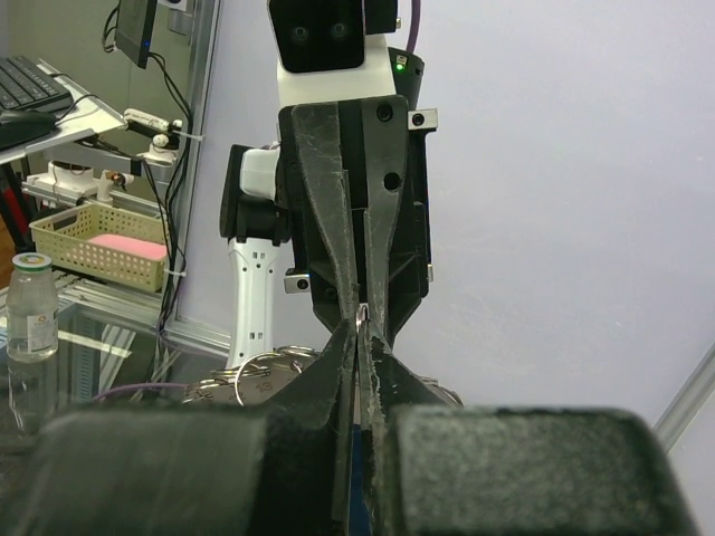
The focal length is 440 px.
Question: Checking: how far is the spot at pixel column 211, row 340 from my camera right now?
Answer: 0.869 m from the camera.

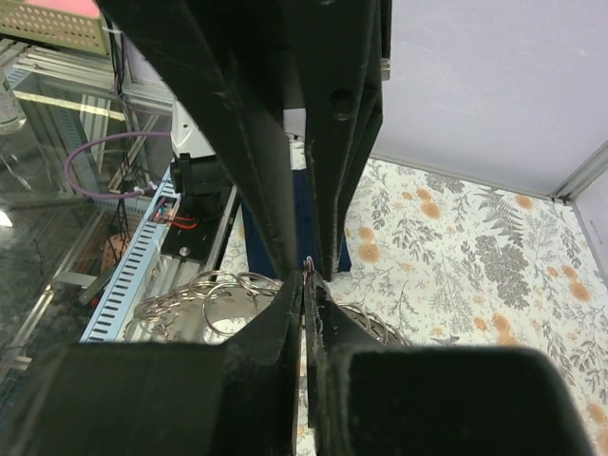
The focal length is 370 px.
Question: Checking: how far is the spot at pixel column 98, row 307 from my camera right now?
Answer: 0.493 m from the camera.

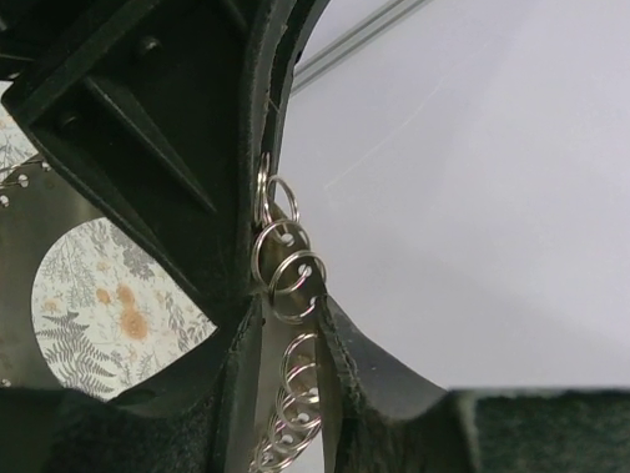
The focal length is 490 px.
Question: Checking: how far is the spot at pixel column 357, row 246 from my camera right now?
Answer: 0.803 m from the camera.

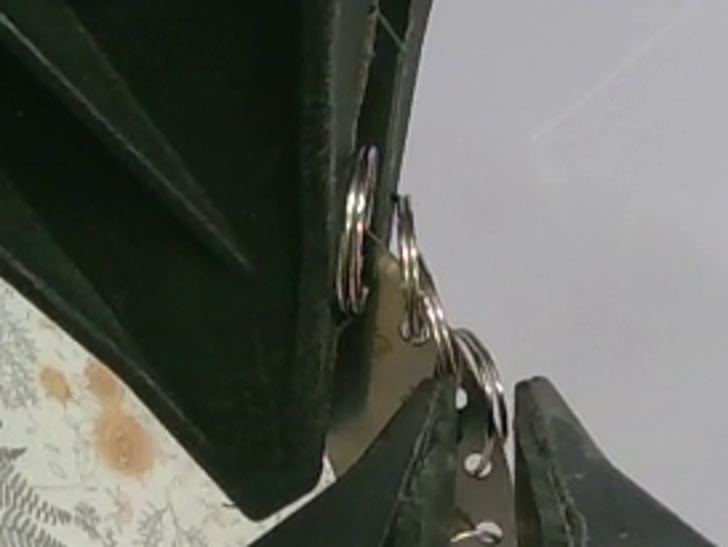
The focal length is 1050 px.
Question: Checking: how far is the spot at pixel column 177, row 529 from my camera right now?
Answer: 0.655 m from the camera.

